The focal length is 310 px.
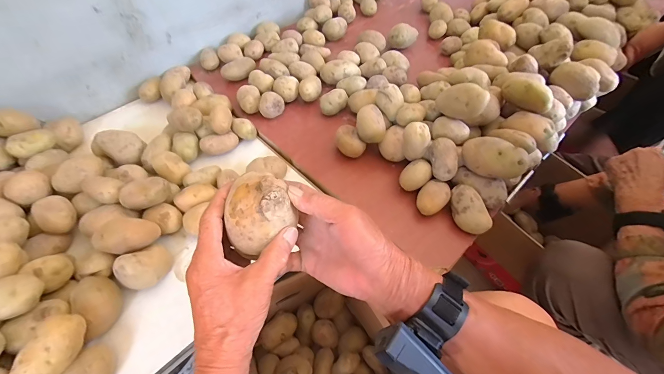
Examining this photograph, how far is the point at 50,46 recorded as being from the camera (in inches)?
22.97

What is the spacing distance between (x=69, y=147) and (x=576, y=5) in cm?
122.8

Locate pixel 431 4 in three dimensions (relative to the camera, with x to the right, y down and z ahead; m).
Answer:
(0.308, -0.565, 0.958)

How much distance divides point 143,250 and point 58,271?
0.338 ft

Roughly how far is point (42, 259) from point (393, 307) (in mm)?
480

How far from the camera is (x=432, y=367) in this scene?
0.265 meters

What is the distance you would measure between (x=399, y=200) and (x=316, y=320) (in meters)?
0.378

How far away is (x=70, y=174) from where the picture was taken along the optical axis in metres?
0.519

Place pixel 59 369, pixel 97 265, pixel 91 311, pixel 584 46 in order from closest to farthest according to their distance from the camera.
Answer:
pixel 59 369 < pixel 91 311 < pixel 97 265 < pixel 584 46

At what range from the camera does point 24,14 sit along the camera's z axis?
535 mm

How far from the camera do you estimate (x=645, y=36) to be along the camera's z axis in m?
0.811

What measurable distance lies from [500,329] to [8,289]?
55.1 cm

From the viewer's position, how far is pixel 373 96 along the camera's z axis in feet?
2.123

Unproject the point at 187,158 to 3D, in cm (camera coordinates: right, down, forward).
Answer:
(-28.1, -5.5, 60.2)

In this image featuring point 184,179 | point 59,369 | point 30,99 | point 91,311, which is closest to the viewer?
point 59,369

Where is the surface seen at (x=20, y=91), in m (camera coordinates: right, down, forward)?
(-0.605, -0.186, 0.600)

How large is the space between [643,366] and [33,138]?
1.078m

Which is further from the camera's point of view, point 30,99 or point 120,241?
point 30,99

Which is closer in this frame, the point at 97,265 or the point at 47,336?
the point at 47,336

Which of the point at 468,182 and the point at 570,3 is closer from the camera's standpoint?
the point at 468,182

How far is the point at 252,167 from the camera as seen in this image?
1.869 feet

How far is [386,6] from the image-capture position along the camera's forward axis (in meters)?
1.015

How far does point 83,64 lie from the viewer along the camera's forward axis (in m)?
0.638
